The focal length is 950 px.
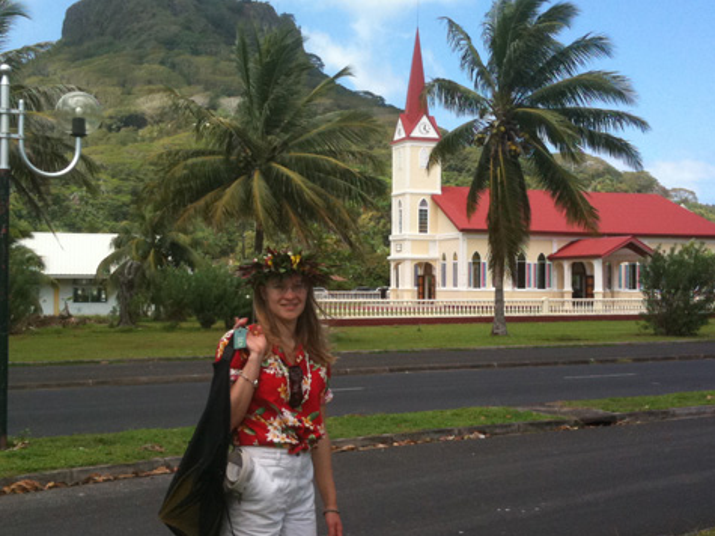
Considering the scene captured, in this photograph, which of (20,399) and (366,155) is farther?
(366,155)

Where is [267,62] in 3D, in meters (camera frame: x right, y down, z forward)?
(-2.58, -5.88, 27.08)

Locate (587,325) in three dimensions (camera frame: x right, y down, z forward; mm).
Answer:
(9383, 2358, 38874)

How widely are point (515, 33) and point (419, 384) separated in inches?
652

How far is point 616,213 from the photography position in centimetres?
5500

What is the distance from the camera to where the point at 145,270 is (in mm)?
37027

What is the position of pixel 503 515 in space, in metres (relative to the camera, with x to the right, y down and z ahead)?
(1.11, 1.88, 7.27)

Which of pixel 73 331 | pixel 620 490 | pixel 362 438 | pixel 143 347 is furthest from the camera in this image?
pixel 73 331

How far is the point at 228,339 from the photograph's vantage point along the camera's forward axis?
11.8ft

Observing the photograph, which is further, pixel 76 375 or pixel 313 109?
pixel 313 109

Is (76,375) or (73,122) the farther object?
(76,375)

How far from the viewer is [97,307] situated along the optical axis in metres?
51.8

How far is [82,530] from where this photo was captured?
667cm

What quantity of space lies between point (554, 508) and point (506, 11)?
80.9 feet

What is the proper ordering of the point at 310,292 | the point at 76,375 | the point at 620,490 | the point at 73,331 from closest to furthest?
the point at 310,292
the point at 620,490
the point at 76,375
the point at 73,331

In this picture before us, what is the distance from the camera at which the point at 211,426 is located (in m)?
3.44

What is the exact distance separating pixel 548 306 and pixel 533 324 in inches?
139

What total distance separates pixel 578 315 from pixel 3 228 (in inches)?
1448

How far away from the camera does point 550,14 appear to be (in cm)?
2976

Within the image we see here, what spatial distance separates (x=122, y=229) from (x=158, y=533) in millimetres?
32803

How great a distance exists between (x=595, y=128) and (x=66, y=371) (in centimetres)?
1914

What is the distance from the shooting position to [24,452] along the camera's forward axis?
8867mm

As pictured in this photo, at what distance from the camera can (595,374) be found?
62.2ft
